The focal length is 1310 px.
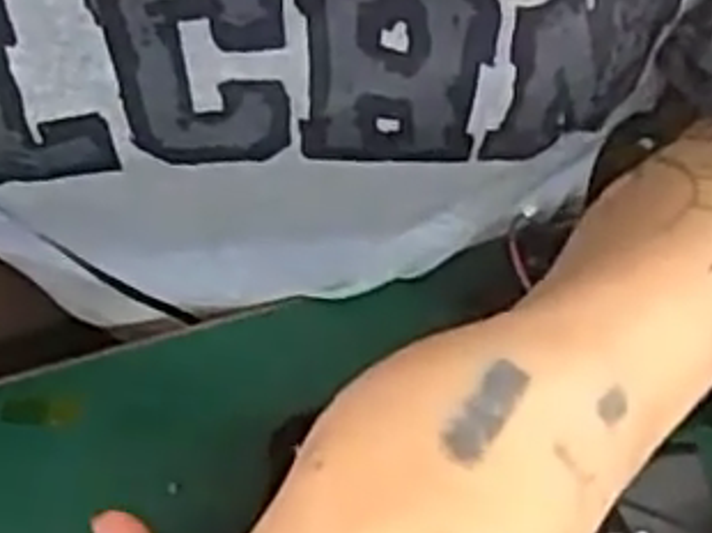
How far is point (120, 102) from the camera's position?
0.30m

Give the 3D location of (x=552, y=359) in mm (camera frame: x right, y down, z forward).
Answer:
(36, 17, 248)

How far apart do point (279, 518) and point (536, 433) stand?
4.8 cm

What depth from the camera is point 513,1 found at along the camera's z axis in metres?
0.26

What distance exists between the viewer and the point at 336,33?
284 mm

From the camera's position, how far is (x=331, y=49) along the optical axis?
28.7 centimetres

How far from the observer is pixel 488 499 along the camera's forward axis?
23.4 cm

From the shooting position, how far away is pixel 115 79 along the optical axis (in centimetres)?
29.0

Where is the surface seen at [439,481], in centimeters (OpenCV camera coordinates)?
(1.4, 3.7, 23.3)

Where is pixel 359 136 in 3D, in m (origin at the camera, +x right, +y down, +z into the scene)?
(0.001, -0.032, 0.316)

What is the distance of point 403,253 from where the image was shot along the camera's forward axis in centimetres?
40.4

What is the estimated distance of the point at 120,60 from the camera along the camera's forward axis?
286 millimetres

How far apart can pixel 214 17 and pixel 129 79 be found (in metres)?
0.03

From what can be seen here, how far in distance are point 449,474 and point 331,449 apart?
0.071ft

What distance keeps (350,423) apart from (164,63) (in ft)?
0.32

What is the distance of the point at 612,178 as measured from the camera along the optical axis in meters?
0.33

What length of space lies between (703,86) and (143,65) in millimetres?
128

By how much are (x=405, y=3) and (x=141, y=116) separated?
70 mm
